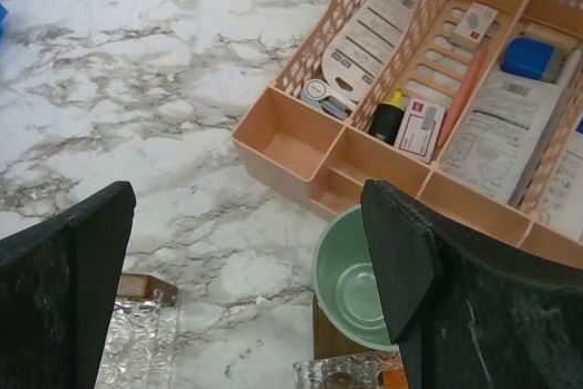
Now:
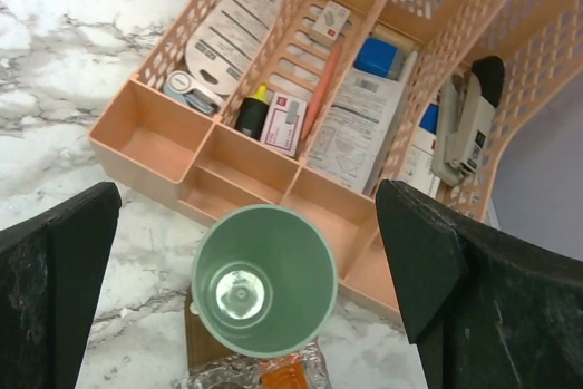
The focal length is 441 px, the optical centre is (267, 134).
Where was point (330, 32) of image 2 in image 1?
[473, 35]
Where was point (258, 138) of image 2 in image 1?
[391, 143]
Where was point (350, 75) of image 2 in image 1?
[496, 78]
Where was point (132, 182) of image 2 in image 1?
[270, 181]
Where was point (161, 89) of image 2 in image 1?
[298, 96]
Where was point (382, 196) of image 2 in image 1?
on the gripper
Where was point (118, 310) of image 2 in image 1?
[254, 297]
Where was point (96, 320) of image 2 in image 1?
[233, 303]
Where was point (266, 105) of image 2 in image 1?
[402, 111]
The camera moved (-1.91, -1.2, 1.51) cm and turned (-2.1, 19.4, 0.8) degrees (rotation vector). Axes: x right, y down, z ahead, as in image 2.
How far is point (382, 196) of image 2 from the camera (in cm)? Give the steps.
Same point in image 1: it moves with the camera, so can't triangulate
Depth by eye ≈ 14.2 cm
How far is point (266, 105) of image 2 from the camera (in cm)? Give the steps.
Same point in image 1: (402, 111)
Lens distortion: small
With the camera's turn undone = (402, 111) rotated by (2.1, -19.4, -0.8) degrees = (248, 95)
Disparity in x = 248 - 266 = -18 px
Pixels from centre = 248 - 267 = -19 px
Depth = (focal length · move right - pixels from centre · move ahead) / disparity = (441 · (-1.91) - (-19) · 1.51) / (-18) = (-842.31 - (-28.69)) / (-18) = -813.62 / (-18) = 45.2 cm
